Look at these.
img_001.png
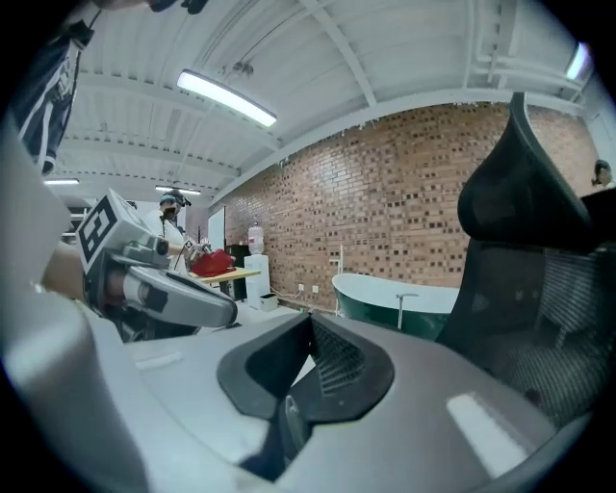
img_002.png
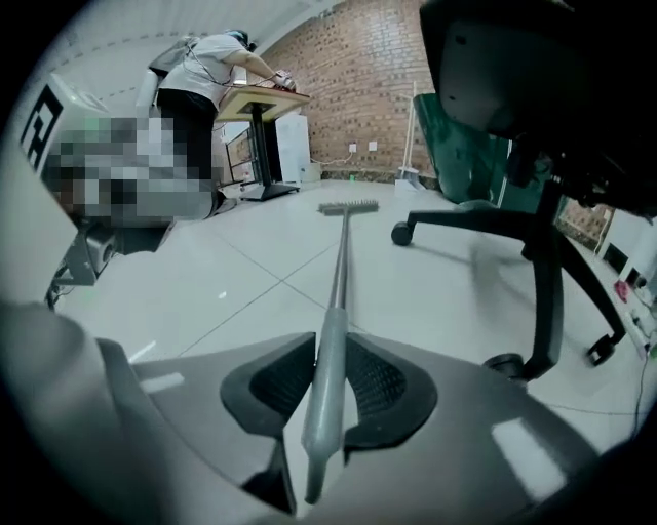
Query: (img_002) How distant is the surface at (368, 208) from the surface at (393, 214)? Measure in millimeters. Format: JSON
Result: {"value_mm": 117}
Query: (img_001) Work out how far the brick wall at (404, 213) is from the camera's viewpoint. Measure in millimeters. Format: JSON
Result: {"value_mm": 1232}
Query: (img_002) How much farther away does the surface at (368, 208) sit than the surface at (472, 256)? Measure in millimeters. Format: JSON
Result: {"value_mm": 316}
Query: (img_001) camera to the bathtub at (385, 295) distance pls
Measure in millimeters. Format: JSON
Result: {"value_mm": 1113}
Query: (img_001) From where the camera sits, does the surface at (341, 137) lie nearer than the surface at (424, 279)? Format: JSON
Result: {"value": false}
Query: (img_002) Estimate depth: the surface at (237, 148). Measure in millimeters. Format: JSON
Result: {"value_mm": 2149}
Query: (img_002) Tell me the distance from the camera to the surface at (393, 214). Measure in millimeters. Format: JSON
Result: {"value_mm": 635}
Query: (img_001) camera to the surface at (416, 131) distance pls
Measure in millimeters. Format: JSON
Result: {"value_mm": 1077}
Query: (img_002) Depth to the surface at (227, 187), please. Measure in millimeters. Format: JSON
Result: {"value_mm": 2533}
